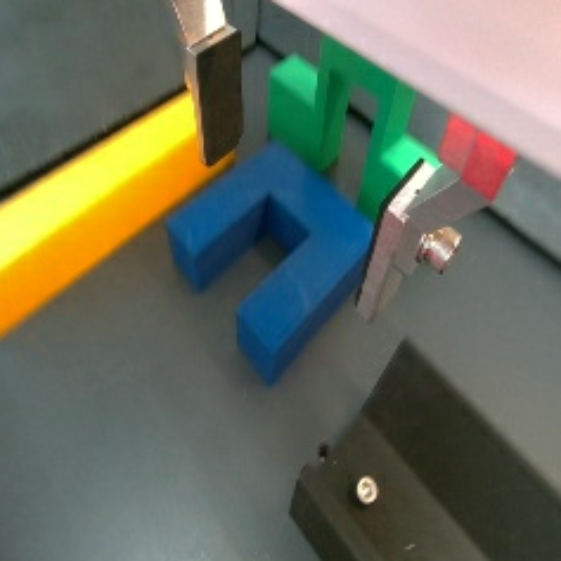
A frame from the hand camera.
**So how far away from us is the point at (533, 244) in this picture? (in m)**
approximately 0.287 meters

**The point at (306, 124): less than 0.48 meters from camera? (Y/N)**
Y

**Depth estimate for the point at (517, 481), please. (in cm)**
approximately 17.2 centimeters

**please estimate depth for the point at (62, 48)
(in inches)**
approximately 11.6 inches

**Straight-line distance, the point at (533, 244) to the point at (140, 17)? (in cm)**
approximately 35.7 centimeters

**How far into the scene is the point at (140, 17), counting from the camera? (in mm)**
approximately 328 millimeters

